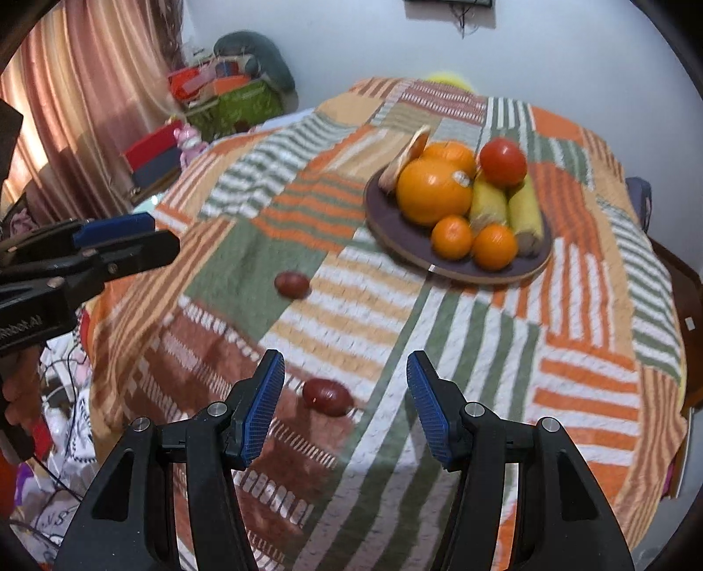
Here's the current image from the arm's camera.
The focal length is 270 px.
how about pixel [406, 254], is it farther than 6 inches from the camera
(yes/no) Yes.
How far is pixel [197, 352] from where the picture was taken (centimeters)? 17.0 centimeters.
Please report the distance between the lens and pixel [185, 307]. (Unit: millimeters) 201 millimeters.
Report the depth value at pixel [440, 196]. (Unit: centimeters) 19.9 centimeters.
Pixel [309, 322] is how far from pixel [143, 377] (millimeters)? 153 millimeters.
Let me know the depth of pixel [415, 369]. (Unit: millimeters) 106 millimeters.
